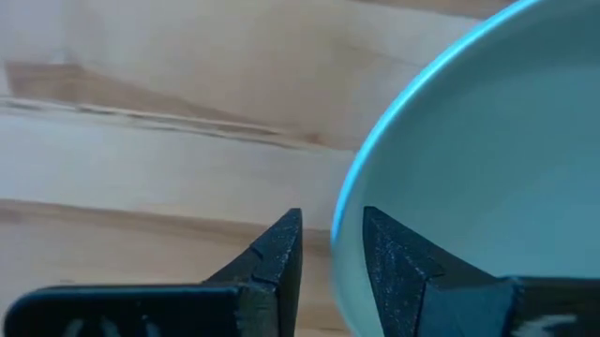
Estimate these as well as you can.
1. camera to the spot at [551, 35] distance pls
(in millimeters)
~95 mm.
2. From this vantage point, how far off is the pale teal plate near [478, 178] (millimeters)?
~117 mm.
3. Which has the larger depth value, the spot at [47, 112] or the spot at [497, 302]?
The spot at [47, 112].
4. Let me know the depth of the spot at [198, 37]. (in millimeters)
~101 mm.
5. closer to camera: the spot at [129, 310] or the spot at [515, 233]?
The spot at [129, 310].
6. If I'm looking through this camera, how far away is the spot at [73, 99] (millimeters)?
~109 mm.
7. Between the pale teal plate near [478, 178] and the spot at [551, 35], how far is it (millimeters)?
~52 mm.
